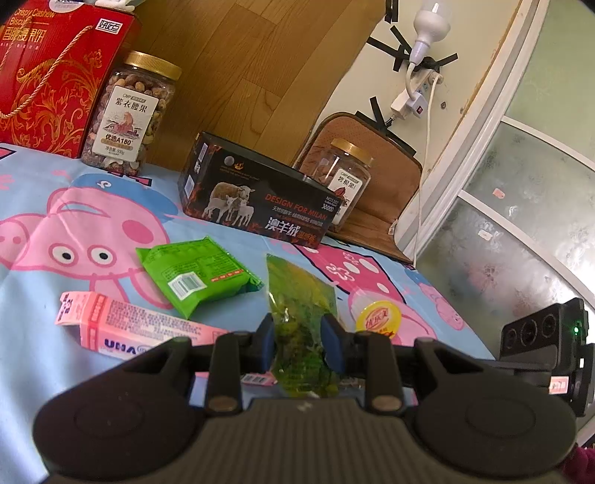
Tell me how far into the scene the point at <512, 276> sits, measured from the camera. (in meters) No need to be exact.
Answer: about 0.51 m
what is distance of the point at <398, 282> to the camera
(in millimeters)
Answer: about 469 mm
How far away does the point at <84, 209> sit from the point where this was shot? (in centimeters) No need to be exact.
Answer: about 18 cm
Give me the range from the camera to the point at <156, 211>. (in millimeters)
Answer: about 250 mm
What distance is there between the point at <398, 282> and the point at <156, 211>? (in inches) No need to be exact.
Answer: about 16 in
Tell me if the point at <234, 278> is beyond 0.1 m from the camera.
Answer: yes
